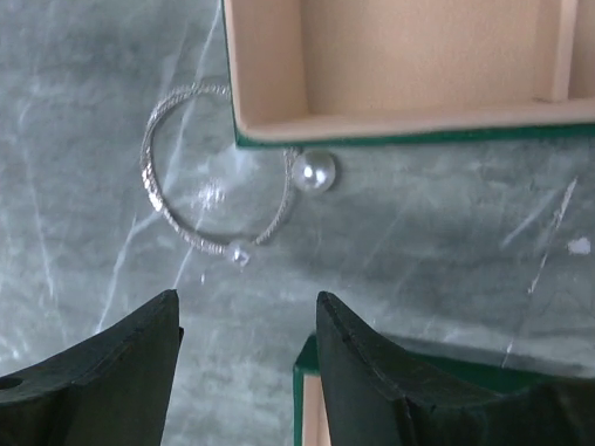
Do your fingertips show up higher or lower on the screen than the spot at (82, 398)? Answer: higher
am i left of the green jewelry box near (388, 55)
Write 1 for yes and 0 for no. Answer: 1
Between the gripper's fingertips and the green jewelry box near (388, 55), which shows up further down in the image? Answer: the gripper's fingertips
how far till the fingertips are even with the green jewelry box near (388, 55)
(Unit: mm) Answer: 62 mm
